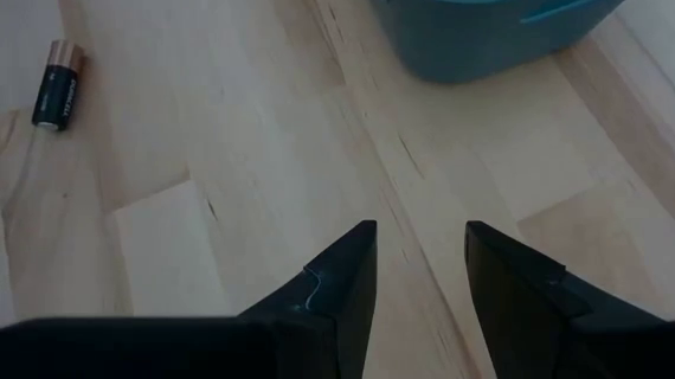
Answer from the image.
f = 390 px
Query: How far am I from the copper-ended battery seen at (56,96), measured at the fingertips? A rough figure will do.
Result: about 209 millimeters
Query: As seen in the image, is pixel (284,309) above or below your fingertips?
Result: below
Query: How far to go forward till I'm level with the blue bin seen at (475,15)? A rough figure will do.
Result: about 53 millimeters
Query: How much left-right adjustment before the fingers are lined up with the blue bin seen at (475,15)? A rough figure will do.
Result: 23 millimeters to the right
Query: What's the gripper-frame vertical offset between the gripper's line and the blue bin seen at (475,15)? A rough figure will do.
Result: 58 millimeters up
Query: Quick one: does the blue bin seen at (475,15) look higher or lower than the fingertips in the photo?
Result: higher
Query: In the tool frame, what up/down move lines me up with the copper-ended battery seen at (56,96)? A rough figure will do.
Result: 21 millimeters up
